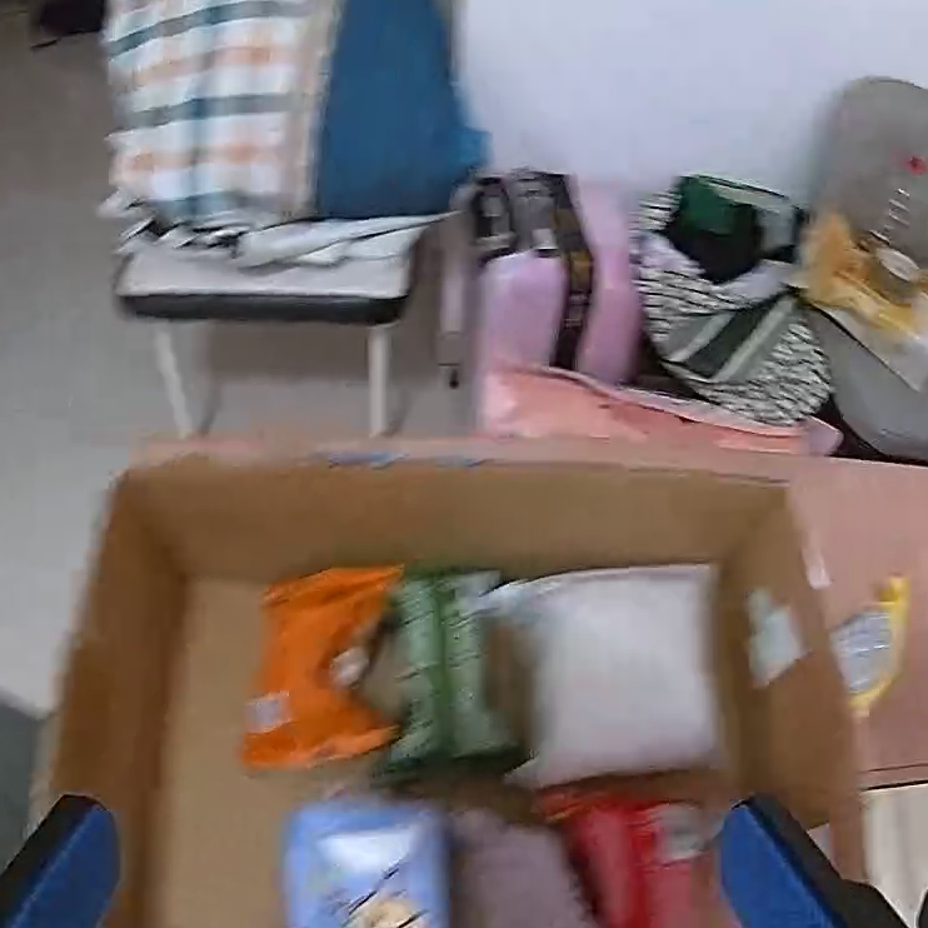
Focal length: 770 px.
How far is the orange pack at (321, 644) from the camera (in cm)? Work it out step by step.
Physical size ≈ 9.4 cm
Opposite edges: (318, 767), (323, 572)
Size in pixels = √((323 − 318)² + (767 − 572)²) = 195 px
Distance from the camera = focal length × physical size ÷ size in pixels = 770 × 9.4 ÷ 195 = 37.1 cm
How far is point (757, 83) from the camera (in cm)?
83.9
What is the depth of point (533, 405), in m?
0.941
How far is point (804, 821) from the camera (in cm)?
30.1
